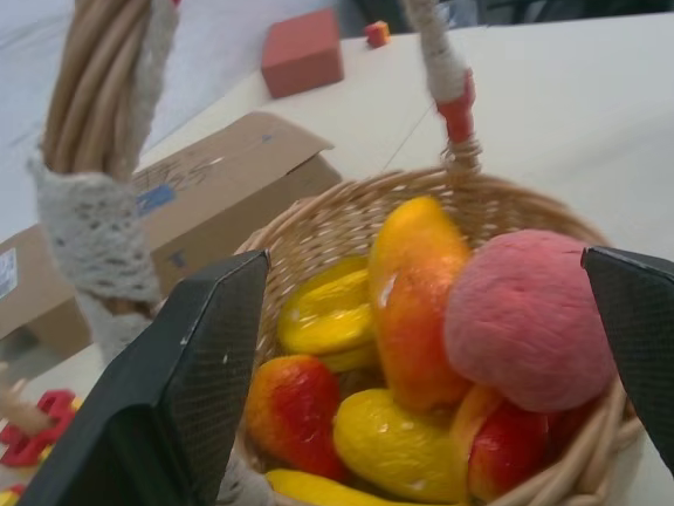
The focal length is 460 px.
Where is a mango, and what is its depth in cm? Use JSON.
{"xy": [419, 252], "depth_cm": 23.1}
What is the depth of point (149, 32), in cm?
8.5
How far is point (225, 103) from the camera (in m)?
0.737
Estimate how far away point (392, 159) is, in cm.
47.4
